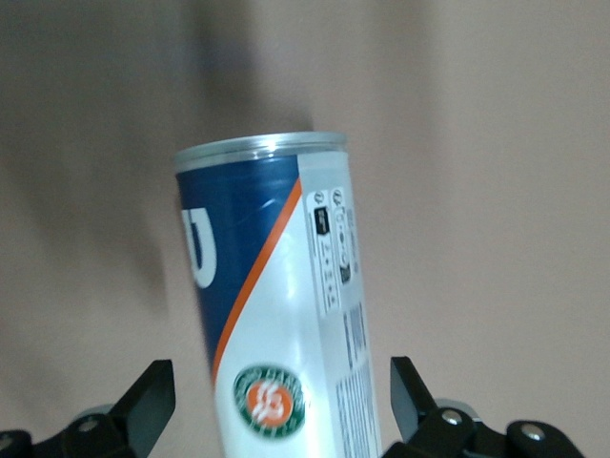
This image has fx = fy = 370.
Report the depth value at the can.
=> Approx. 0.133 m.
